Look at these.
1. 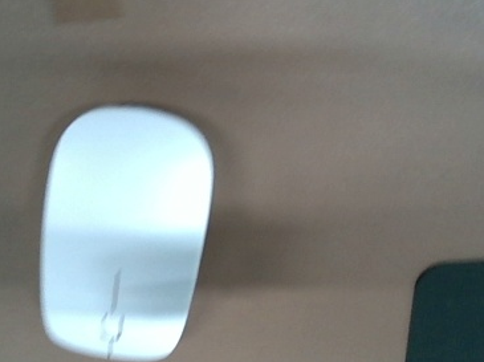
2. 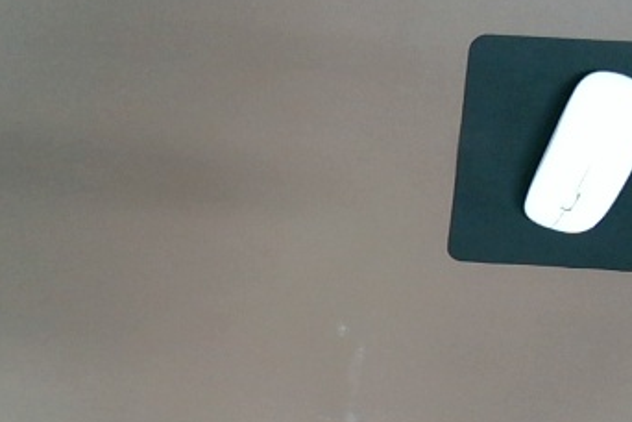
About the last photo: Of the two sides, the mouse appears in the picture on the right.
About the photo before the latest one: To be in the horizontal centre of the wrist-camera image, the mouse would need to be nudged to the right.
